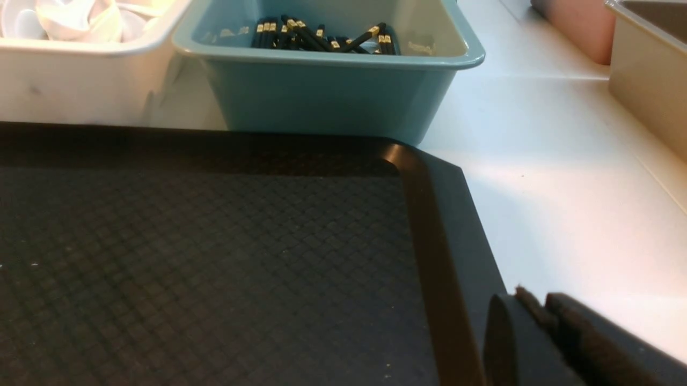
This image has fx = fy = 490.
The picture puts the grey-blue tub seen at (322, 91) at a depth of 367 mm.
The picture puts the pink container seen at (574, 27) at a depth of 626 mm.
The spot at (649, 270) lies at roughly 319 mm from the camera.
